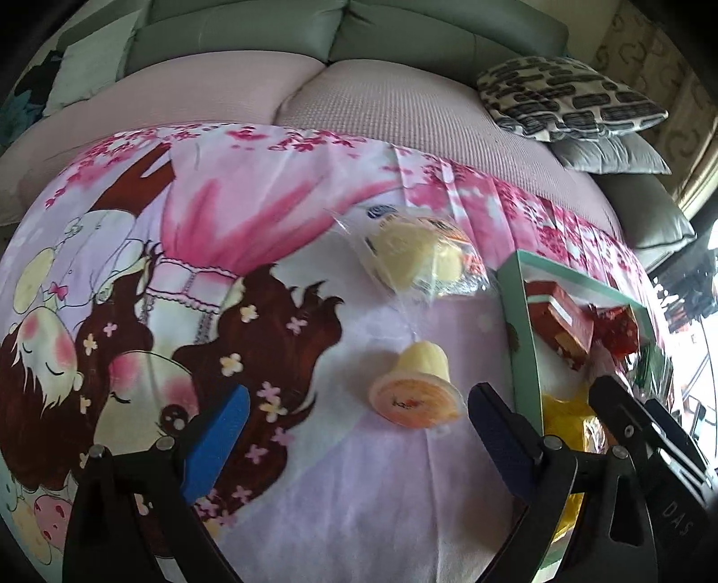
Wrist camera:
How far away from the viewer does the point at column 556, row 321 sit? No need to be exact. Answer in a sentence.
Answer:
The camera's distance to the point at column 556, row 321 comes out to 16 centimetres.
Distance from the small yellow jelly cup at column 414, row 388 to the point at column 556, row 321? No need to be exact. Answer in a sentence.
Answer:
The point at column 556, row 321 and the small yellow jelly cup at column 414, row 388 are 13 centimetres apart.
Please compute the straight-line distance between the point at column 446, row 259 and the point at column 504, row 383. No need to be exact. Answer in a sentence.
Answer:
The real-world distance between the point at column 446, row 259 and the point at column 504, row 383 is approximately 9 centimetres.
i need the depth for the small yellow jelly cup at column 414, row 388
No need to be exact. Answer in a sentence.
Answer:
The camera is separated from the small yellow jelly cup at column 414, row 388 by 12 centimetres.
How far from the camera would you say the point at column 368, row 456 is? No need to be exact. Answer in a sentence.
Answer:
By my estimate, the point at column 368, row 456 is 13 centimetres from the camera.
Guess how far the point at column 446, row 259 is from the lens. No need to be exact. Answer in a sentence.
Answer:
Relative to the camera, the point at column 446, row 259 sits at a depth of 15 centimetres.
